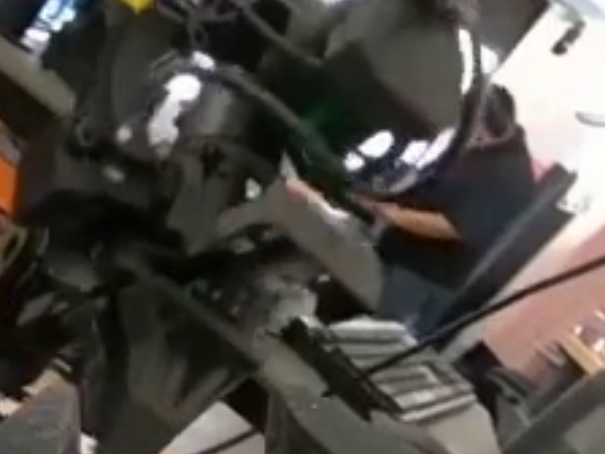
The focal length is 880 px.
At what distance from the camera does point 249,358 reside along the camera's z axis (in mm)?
328

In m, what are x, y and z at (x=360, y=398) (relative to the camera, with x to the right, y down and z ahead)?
(0.054, 0.174, 0.909)

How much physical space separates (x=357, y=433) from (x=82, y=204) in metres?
0.254

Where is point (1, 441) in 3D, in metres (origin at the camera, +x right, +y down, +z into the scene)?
(-0.030, 0.021, 0.082)

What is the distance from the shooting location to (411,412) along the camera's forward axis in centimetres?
96.3

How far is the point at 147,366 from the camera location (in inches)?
12.50

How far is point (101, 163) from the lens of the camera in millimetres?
331

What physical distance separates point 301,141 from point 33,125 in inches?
23.85

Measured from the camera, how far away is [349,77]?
0.341 metres

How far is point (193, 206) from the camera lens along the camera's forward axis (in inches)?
12.86

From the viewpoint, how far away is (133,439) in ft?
1.025

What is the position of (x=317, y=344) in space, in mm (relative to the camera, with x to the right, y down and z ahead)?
(11, 122, 922)

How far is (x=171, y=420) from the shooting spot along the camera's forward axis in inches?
12.59

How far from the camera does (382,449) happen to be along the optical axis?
0.088m
